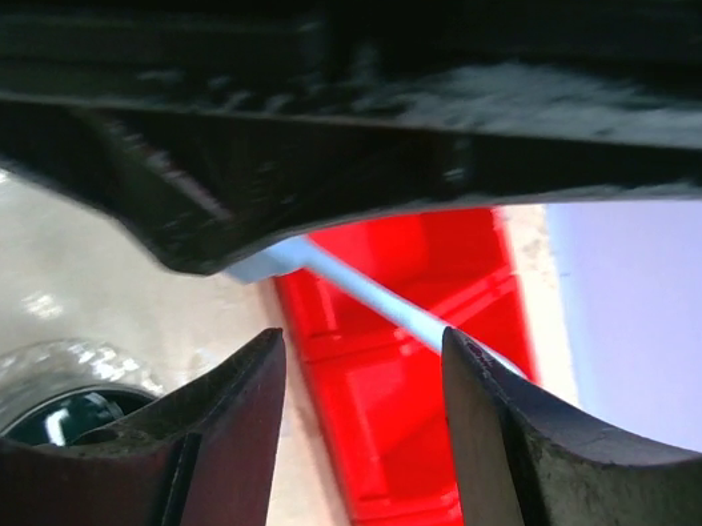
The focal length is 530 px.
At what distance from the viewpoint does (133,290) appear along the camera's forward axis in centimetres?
30.2

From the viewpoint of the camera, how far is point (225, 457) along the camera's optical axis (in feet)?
0.28

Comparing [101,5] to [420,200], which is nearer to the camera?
[101,5]

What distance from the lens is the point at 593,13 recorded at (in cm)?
3.9

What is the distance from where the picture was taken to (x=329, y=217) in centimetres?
8.6

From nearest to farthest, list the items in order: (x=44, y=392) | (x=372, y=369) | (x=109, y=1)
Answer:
(x=109, y=1), (x=44, y=392), (x=372, y=369)

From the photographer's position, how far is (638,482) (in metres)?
0.04

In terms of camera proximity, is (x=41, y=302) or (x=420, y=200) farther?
(x=41, y=302)

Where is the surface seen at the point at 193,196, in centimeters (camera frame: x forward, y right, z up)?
(9.0, -2.7, 1.1)

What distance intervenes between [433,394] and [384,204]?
40.3cm

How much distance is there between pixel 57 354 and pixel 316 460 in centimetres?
18.8

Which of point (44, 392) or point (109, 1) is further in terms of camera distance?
point (44, 392)

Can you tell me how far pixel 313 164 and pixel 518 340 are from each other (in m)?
0.38

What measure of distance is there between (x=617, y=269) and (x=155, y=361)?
0.51m

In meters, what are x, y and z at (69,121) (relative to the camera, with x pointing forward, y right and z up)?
(0.077, -0.040, 0.020)

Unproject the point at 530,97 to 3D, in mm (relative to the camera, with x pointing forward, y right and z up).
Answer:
(45, 15, 14)

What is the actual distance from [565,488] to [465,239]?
383mm

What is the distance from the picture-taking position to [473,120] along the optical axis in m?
0.05

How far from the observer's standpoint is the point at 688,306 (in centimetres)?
54.4

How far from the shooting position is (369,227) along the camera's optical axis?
41.8 cm

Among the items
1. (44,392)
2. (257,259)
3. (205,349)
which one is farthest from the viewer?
(205,349)

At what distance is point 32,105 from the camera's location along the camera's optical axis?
0.07 m
